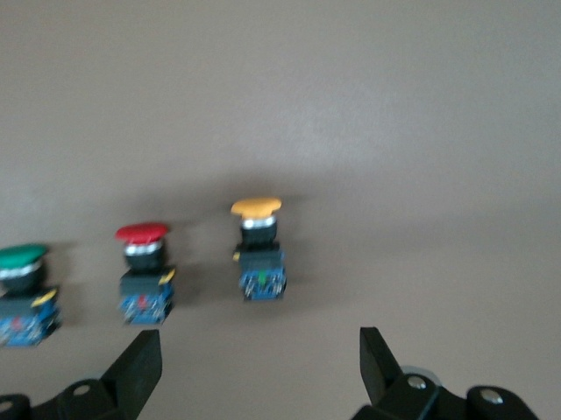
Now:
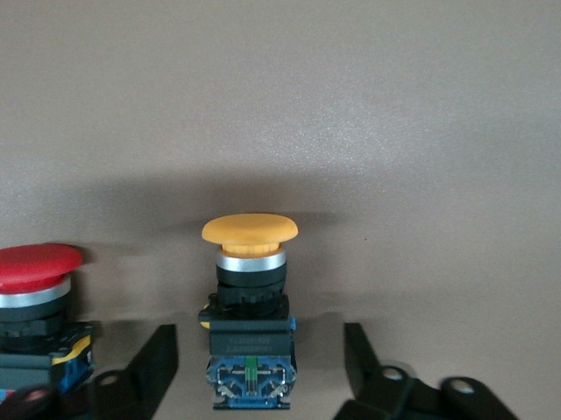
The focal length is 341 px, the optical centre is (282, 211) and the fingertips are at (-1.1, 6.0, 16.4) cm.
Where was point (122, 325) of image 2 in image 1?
[189, 267]
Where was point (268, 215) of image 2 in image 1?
[265, 198]
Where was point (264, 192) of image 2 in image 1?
[263, 185]
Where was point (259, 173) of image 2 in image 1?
[260, 175]
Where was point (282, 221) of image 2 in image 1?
[272, 200]
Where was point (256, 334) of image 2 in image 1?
[263, 259]
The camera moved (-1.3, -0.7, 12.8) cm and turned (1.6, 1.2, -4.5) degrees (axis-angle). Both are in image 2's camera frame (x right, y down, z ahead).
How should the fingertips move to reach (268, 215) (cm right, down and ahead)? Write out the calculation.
Match in image 1: (265, 198)
Lens distortion: small
Without the rotation = (265, 198) rotated by (-1.6, -1.2, 4.5) degrees = (259, 206)
Disparity in x = 259 - 268 = -9 px, too small to triangulate
Depth ≈ 15.0 cm
Right of the camera = (x - centre x) * depth / focal length = (268 - 282) * 15.0 / 341 = -0.6 cm
Down from the camera = (y - centre y) * depth / focal length = (215 - 211) * 15.0 / 341 = 0.2 cm
Offset = (right, down, depth) - fingertips = (-0.6, 0.2, 15.0) - (-1.1, 6.0, 16.4) = (0.5, -5.8, -1.4) cm
Between the fingers? no
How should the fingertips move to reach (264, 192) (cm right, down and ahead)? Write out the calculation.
Match in image 1: (263, 185)
Lens distortion: small
Without the rotation = (263, 185) rotated by (-1.6, -1.2, 4.5) degrees = (258, 193)
Disparity in x = 258 - 264 = -6 px, too small to triangulate
Depth ≈ 15.8 cm
Right of the camera = (x - centre x) * depth / focal length = (264 - 282) * 15.8 / 341 = -0.8 cm
Down from the camera = (y - centre y) * depth / focal length = (192 - 211) * 15.8 / 341 = -0.9 cm
Offset = (right, down, depth) - fingertips = (-0.8, -0.9, 15.8) - (-1.1, 6.0, 16.4) = (0.3, -6.9, -0.6) cm
Between the fingers? no
